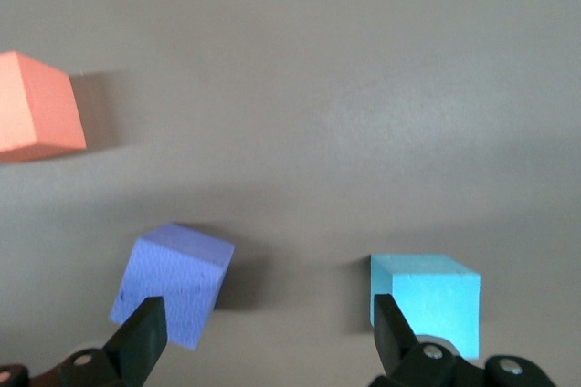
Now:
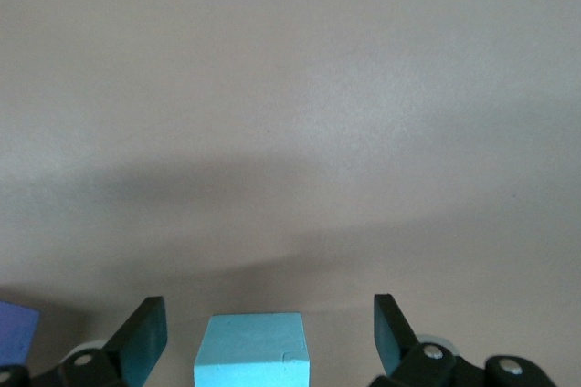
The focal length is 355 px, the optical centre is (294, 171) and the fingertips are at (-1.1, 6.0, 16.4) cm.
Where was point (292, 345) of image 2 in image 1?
[456, 267]
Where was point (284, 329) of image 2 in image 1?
[439, 260]
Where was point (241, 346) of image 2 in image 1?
[416, 268]
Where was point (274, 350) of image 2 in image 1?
[445, 269]
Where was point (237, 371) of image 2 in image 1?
[425, 280]
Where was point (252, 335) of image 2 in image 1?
[418, 263]
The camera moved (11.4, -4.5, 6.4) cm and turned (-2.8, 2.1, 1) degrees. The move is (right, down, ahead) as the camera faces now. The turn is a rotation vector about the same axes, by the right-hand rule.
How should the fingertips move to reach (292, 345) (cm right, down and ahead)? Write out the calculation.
Match in image 1: (456, 267)
Lens distortion: small
Corrected for the turn = (456, 267) rotated by (2.8, -2.1, -1) degrees = (440, 245)
Disparity in x = 440 - 292 = 148 px
Pixels from centre = 440 - 294 = 146 px
Depth = (focal length * move right - pixels from centre * move ahead) / disparity = (355 * 11.4 - 146 * 6.4) / 148 = (4047 - 934.4) / 148 = 3112.6 / 148 = 21.0 cm
Right of the camera ≈ -0.1 cm
Down from the camera ≈ 10.5 cm
Offset = (right, down, depth) - fingertips = (-0.1, 10.5, 21.0) - (-1.1, 6.0, 16.4) = (1.0, 4.5, 4.6) cm
Between the fingers? no
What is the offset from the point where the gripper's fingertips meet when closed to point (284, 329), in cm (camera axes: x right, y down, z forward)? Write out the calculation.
Match in image 1: (439, 260)
Lens distortion: small
Corrected for the turn = (439, 260) rotated by (2.8, -2.1, -1) degrees = (424, 238)
Disparity in x = 424 - 284 = 140 px
Pixels from centre = 424 - 294 = 130 px
Depth = (focal length * move right - pixels from centre * move ahead) / disparity = (355 * 11.4 - 130 * 6.4) / 140 = (4047 - 832) / 140 = 3215 / 140 = 23.0 cm
Right of the camera = (x - centre x) * depth / focal length = (284 - 294) * 23.0 / 355 = -0.6 cm
Down from the camera = (y - centre y) * depth / focal length = (329 - 171) * 23.0 / 355 = 10.2 cm
Offset = (right, down, depth) - fingertips = (-0.6, 10.2, 23.0) - (-1.1, 6.0, 16.4) = (0.5, 4.2, 6.6) cm
Between the fingers? no
